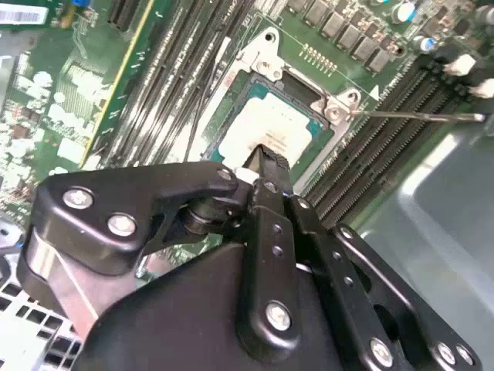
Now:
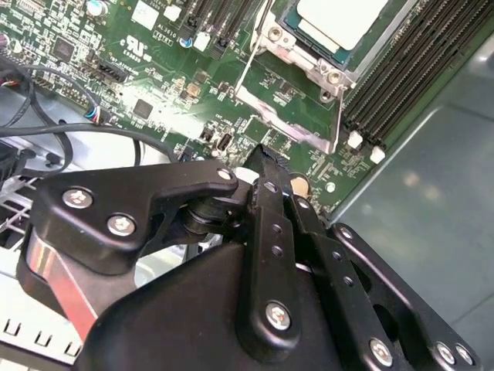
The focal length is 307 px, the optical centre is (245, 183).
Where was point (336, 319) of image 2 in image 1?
on the gripper
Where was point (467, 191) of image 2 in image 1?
hidden
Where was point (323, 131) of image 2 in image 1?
hidden
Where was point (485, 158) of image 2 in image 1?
hidden
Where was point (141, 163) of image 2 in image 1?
hidden
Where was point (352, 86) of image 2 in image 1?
hidden
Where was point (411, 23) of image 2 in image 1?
[338, 156]
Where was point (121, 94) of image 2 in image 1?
hidden
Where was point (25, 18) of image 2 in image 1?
out of view
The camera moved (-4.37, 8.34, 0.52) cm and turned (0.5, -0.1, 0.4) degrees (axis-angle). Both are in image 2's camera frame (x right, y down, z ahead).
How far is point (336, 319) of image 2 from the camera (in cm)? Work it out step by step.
In image 1: it moves with the camera, so can't triangulate
Depth: about 7.6 cm
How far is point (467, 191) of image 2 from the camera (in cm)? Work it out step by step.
In image 1: hidden, so can't triangulate
Depth: about 15.5 cm
